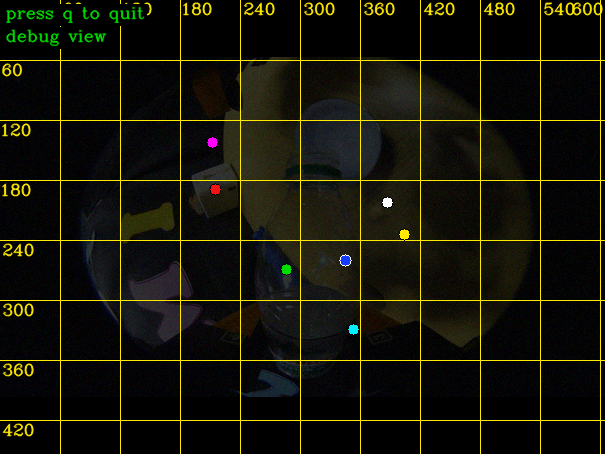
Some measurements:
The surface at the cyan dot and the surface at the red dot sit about 0.536 m from each other.
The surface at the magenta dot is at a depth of 0.505 m.
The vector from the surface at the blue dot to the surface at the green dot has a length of 0.035 m.
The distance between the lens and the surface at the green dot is 0.084 m.
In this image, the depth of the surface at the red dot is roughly 0.433 m.
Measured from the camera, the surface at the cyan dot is 0.082 m away.
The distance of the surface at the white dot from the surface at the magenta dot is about 0.765 m.
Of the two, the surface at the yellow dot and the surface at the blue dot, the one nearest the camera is the surface at the blue dot.
